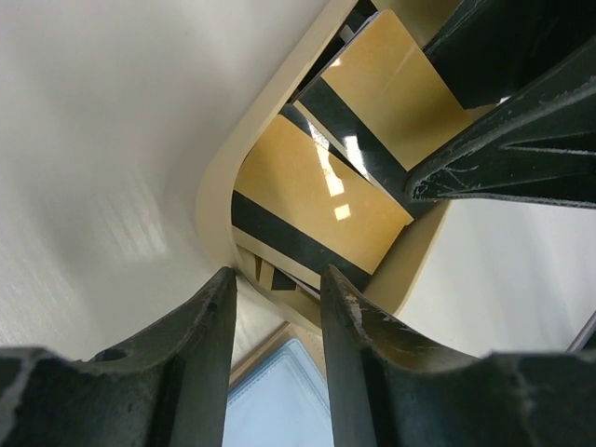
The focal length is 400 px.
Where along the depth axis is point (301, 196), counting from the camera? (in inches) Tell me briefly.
Maybe 6.8 inches.

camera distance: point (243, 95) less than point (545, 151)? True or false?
false

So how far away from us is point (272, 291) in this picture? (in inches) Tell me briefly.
It's 7.1 inches away.

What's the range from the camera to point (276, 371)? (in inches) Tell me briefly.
7.2 inches or so.

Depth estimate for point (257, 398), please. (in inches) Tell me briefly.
Roughly 7.0 inches from the viewpoint.

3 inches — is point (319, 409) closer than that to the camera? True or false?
false

